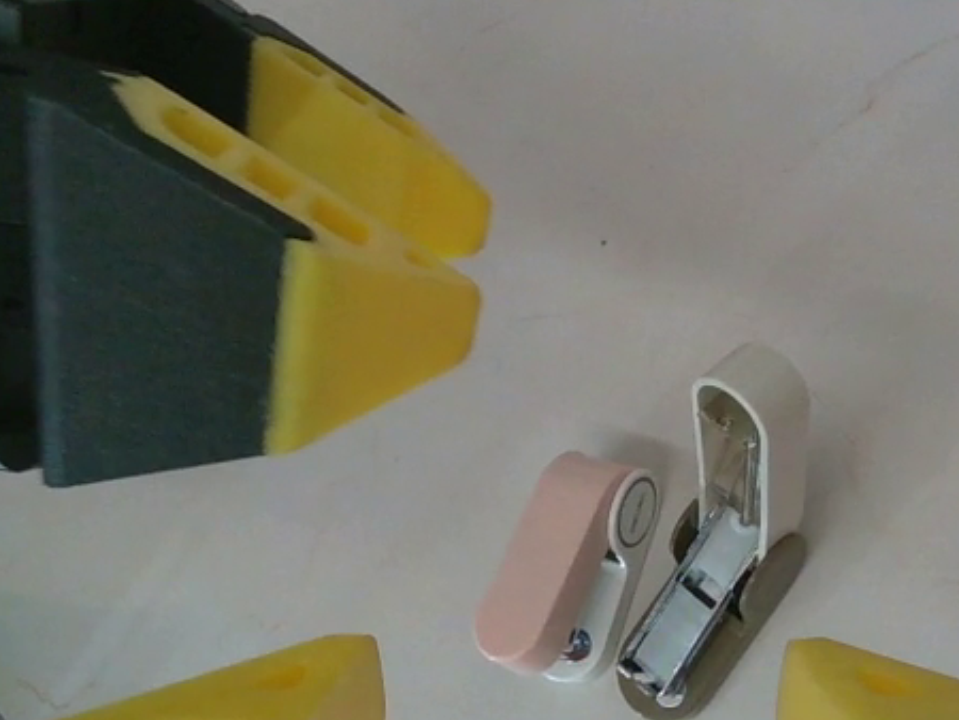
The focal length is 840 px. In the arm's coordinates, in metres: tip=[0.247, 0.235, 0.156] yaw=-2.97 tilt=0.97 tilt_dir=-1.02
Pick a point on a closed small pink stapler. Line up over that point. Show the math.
Closed small pink stapler: at (570, 571)
Where the gripper would land: (853, 711)
Offset right in the picture ≈ -0.062 m
Offset up in the picture ≈ 0.035 m
Picture right, in the arm's axes = (cos(yaw), sin(yaw)) = (cos(-2.97), sin(-2.97)) = (-0.985, -0.171)
Picture up, in the arm's axes = (-sin(yaw), cos(yaw)) = (0.171, -0.985)
Move = offset right × picture right + offset up × picture up = -0.062 × (-0.985, -0.171) + 0.035 × (0.171, -0.985) = (0.067, -0.024) m
Target = tip + move = (0.247, 0.235) + (0.067, -0.024) = (0.314, 0.211) m
Distance to move = √(0.067² + (-0.024)²) = 0.071 m
Already lined up (within 0.02 m)? 0.071 ≥ 0.02, so no
